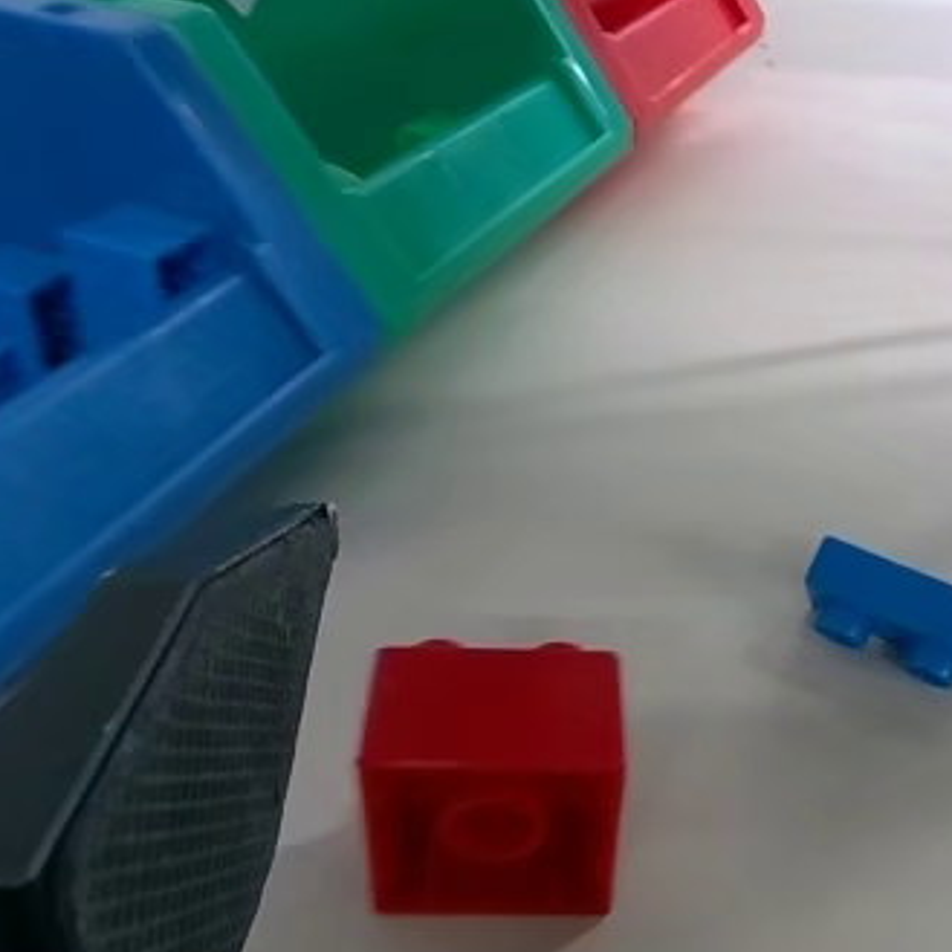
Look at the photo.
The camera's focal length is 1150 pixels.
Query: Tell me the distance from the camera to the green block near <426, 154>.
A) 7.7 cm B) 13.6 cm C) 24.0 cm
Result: C) 24.0 cm
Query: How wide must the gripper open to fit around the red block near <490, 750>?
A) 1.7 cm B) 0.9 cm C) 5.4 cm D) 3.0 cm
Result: D) 3.0 cm
